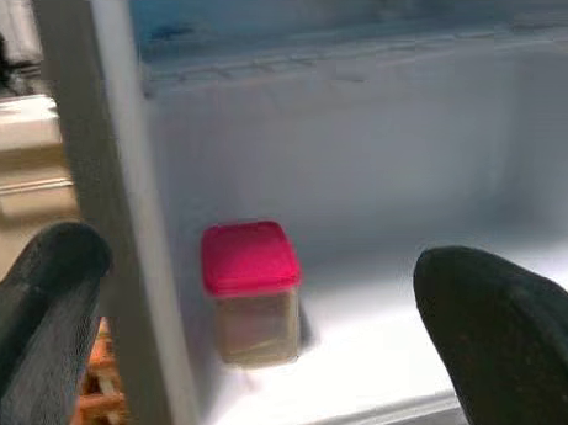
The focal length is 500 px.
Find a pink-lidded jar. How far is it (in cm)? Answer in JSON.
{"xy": [251, 276], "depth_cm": 31.6}
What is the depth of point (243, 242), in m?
0.358
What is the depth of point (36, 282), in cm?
7.3
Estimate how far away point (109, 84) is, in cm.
20.1
